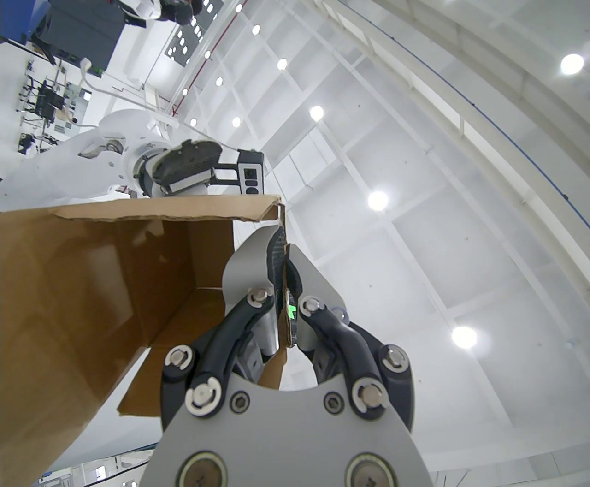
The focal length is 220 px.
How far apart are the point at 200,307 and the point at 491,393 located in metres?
5.791

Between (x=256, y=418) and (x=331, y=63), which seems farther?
(x=331, y=63)

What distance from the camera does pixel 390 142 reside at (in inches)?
192.13

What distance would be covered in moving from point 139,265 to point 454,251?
5453 mm

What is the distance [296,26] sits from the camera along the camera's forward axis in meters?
5.725

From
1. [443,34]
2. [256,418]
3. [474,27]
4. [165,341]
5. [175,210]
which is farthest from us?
[443,34]

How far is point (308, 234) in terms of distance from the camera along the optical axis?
19.314 feet

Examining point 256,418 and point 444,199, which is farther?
point 444,199

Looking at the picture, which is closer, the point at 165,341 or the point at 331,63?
the point at 165,341

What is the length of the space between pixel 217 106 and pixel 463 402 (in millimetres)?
9889

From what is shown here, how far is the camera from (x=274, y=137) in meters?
6.091

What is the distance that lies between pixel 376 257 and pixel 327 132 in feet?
11.028

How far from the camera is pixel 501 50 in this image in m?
3.296

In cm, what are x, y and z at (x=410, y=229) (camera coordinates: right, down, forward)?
(266.3, -43.5, 473.3)

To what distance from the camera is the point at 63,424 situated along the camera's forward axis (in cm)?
10.9

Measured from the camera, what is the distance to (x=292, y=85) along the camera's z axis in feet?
18.968

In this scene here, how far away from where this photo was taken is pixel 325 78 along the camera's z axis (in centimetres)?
543.0

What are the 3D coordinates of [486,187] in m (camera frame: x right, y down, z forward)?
(3.858, -1.196, 4.073)

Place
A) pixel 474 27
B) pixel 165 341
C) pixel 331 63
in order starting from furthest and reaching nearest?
1. pixel 331 63
2. pixel 474 27
3. pixel 165 341

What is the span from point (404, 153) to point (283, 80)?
3.892 m

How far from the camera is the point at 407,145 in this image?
15.520 feet

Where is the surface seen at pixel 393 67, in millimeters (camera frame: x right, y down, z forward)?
(2358, -4026, 4638)

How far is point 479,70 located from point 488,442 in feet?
23.382
